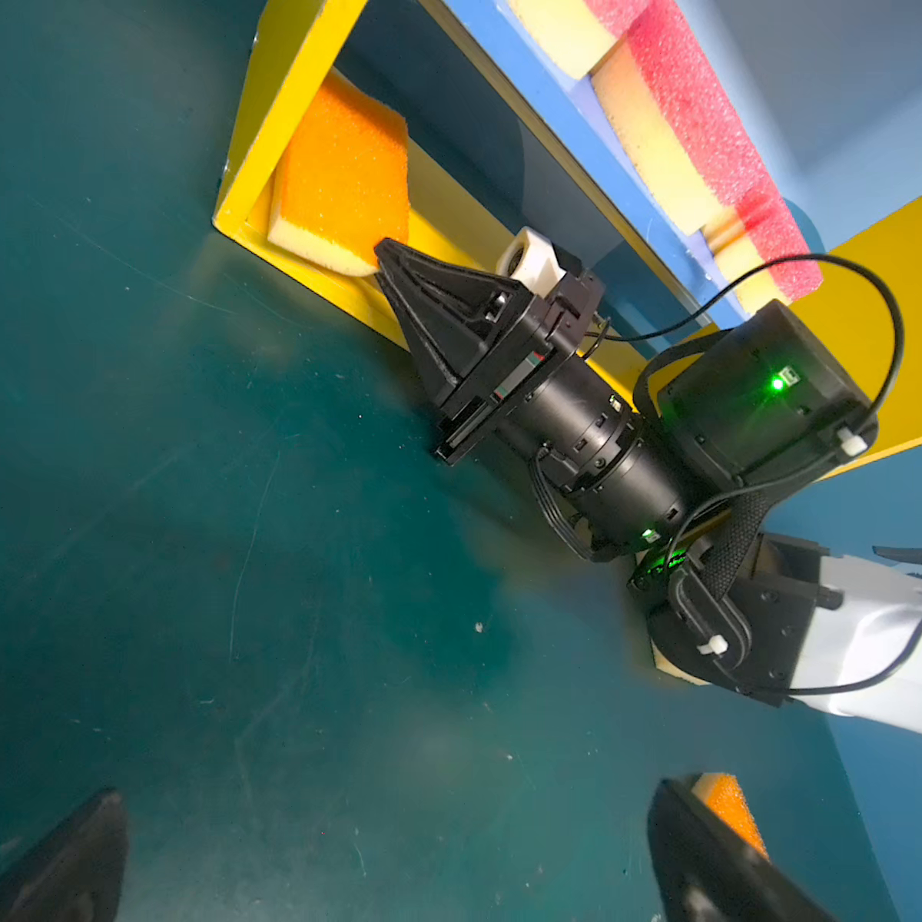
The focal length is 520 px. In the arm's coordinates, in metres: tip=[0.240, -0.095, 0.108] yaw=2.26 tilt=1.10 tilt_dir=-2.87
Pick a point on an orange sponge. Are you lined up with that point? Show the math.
Orange sponge: at (339, 197)
Where the gripper would land, going straight down: (187, 803)
Error right in the image ≈ 0.019 m
Error up in the image ≈ 0.254 m
Image right, in the arm's axes = (cos(yaw), sin(yaw)) = (cos(2.26), sin(2.26)) = (-0.636, 0.772)
Image up, in the arm's axes = (-sin(yaw), cos(yaw)) = (-0.772, -0.636)
Move = error right * image right + error up * image up = 0.019 * (-0.636, 0.772) + 0.254 * (-0.772, -0.636) = (-0.208, -0.147) m
Goal = tip + move = (0.240, -0.095) + (-0.208, -0.147) = (0.032, -0.242) m
Distance to move = sqrt((-0.208)^2 + (-0.147)^2) = 0.255 m
Lined up (within 0.02 m)? 0.255 >= 0.02, so no
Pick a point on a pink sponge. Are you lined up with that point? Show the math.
Pink sponge: at (662, 97)
Where the gripper would land, going straight down: (187, 803)
Error right in the image ≈ 0.112 m
Error up in the image ≈ 0.263 m
Image right, in the arm's axes = (cos(yaw), sin(yaw)) = (cos(2.26), sin(2.26)) = (-0.636, 0.772)
Image up, in the arm's axes = (-sin(yaw), cos(yaw)) = (-0.772, -0.636)
Move = error right * image right + error up * image up = 0.112 * (-0.636, 0.772) + 0.263 * (-0.772, -0.636) = (-0.274, -0.081) m
Goal = tip + move = (0.240, -0.095) + (-0.274, -0.081) = (-0.034, -0.176) m
Distance to move = sqrt((-0.274)^2 + (-0.081)^2) = 0.286 m
Lined up (within 0.02 m)? 0.286 >= 0.02, so no
